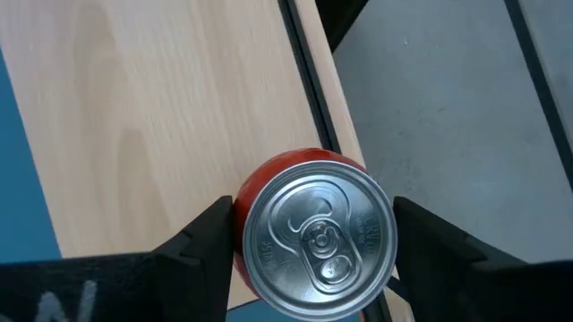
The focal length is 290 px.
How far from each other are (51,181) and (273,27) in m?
0.191

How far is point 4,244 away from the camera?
21.9cm

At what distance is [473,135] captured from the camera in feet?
4.106

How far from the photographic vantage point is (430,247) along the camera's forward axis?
7.5cm

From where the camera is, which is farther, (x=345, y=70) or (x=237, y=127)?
(x=345, y=70)

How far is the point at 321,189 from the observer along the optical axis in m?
0.097

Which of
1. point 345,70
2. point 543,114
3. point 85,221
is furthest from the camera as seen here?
point 543,114

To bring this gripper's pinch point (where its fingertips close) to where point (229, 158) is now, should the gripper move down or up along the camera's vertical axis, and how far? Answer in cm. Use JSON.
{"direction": "up", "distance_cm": 2.1}

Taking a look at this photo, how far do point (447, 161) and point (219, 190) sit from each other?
124.0 centimetres

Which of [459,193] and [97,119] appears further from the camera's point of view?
[459,193]

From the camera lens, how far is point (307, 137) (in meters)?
0.222

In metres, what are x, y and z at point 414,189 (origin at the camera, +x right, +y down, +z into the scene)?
(0.513, 0.109, 1.193)

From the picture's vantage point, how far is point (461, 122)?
1246 mm

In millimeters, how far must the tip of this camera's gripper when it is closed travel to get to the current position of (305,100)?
132

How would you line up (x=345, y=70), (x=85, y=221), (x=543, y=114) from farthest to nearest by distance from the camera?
1. (x=543, y=114)
2. (x=345, y=70)
3. (x=85, y=221)

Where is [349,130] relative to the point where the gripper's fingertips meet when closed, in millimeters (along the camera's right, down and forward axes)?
(42, -48, 150)

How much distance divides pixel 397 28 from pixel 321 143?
123.0 centimetres

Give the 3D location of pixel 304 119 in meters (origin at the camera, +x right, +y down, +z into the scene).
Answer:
(0.011, -0.033, 0.222)

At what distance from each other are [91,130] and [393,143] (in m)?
1.142

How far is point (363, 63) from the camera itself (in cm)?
119.6

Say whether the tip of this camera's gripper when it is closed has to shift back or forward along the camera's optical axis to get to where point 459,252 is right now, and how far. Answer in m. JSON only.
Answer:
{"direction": "back", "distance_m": 0.042}

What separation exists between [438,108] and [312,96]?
118.2cm

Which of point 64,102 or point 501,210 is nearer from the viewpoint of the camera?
point 64,102

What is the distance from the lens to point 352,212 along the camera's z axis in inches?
3.87

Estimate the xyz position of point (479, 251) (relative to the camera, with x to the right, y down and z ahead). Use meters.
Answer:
(0.044, 0.021, 0.068)

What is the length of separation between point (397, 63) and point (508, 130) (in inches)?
23.26

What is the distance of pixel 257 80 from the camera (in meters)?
0.219
